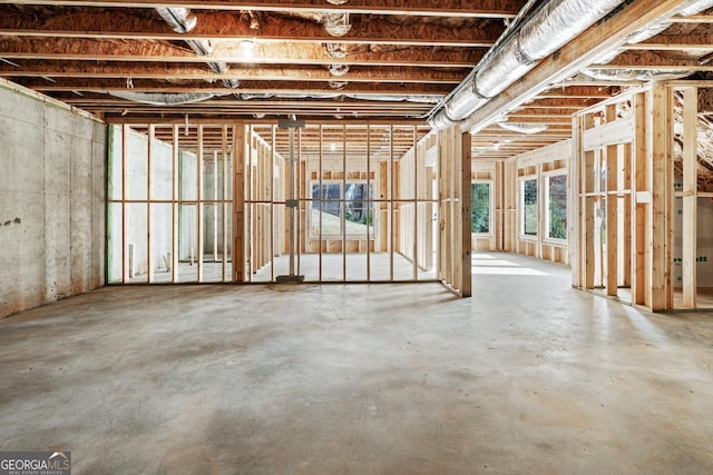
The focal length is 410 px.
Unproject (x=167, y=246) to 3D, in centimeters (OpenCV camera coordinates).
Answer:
(-446, 21, 979)

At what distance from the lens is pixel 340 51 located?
4.29 meters

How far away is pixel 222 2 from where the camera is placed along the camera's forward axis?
3250 millimetres

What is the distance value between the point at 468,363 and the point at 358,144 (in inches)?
306

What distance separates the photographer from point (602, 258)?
6820 millimetres

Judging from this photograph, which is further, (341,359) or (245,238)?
(245,238)

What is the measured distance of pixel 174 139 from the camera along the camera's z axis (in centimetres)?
687

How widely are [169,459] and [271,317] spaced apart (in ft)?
9.17

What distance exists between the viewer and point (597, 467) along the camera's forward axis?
189 centimetres

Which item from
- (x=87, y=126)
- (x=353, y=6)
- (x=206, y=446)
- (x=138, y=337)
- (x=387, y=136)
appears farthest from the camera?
(x=387, y=136)

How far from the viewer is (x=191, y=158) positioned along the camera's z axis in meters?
10.9

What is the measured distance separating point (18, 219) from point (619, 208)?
8634 mm

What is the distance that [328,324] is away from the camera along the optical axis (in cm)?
443

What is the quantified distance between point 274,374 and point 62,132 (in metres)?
5.08

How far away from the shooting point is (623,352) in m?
3.51

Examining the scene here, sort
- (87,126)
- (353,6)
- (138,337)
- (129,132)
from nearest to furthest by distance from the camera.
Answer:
1. (353,6)
2. (138,337)
3. (87,126)
4. (129,132)

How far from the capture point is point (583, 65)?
3385 millimetres

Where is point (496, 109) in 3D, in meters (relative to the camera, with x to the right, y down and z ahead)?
(1.63, -1.49, 4.82)

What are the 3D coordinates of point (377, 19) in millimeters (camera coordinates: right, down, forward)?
(194, -2056, 3900)

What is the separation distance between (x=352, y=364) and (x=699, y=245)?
6831mm

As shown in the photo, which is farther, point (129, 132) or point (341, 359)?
point (129, 132)

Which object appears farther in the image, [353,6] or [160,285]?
[160,285]

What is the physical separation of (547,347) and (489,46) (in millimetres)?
2855
